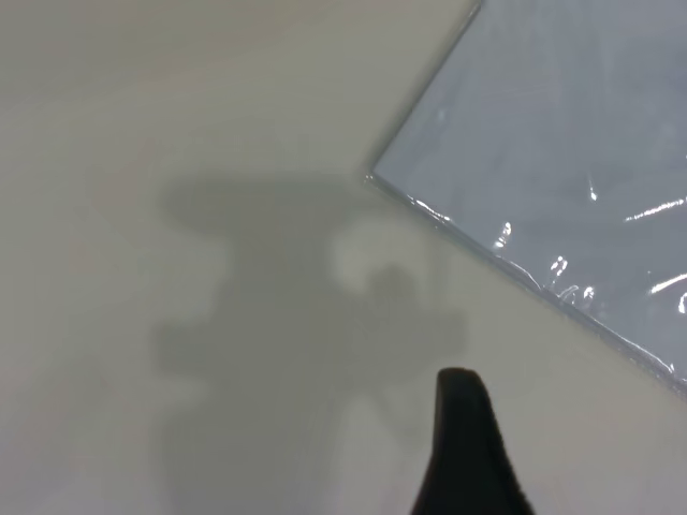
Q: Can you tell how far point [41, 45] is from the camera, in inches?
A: 13.1 inches.
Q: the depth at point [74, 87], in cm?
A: 33.5 centimeters.
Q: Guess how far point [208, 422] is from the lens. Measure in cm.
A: 34.7 centimeters.
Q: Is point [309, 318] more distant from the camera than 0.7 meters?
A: No.
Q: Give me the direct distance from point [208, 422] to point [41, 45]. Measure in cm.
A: 21.0 centimeters.
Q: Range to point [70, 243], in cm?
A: 33.7 centimeters.
